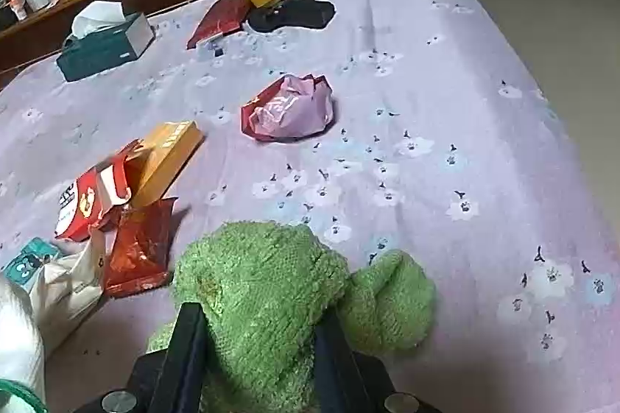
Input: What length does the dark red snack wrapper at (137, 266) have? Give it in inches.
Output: Around 2.3 in, longest side.
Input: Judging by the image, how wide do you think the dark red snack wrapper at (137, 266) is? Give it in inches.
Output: 1.5 in
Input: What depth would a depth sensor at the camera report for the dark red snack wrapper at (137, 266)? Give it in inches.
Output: The depth is 11.2 in.
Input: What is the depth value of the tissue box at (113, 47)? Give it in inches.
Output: Around 25.6 in.
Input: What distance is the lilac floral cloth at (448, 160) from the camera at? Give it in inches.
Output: About 11.3 in from the camera.
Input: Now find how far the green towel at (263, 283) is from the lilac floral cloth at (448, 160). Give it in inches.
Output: 8.7 in or so.
